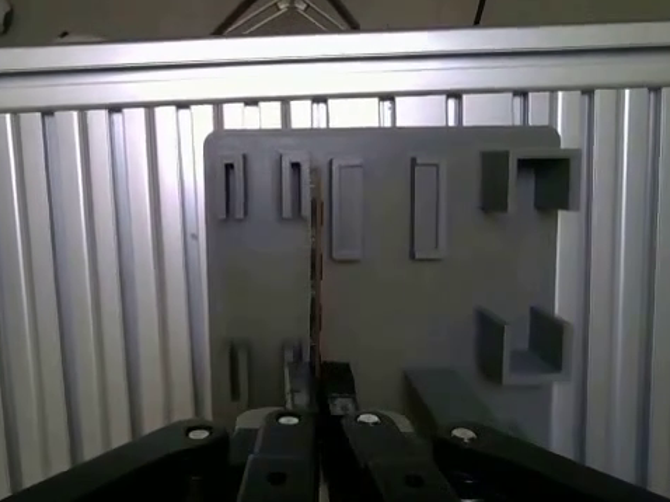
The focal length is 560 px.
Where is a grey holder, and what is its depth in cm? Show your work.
Location: (509, 363)
Edges: (477, 346), (569, 346)
Apparent size = 569 - 477 = 92 px
True size ~ 4.9 cm
Distance = focal length * true size / apparent size = 560 * 4.9 / 92 = 29.8 cm
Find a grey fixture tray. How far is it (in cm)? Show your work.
Location: (440, 230)
Edges: (209, 283), (552, 283)
Apparent size = 552 - 209 = 343 px
True size ~ 20.4 cm
Distance = focal length * true size / apparent size = 560 * 20.4 / 343 = 33.3 cm
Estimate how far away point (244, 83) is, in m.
0.32
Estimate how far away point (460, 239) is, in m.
0.32
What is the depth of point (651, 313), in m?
0.34
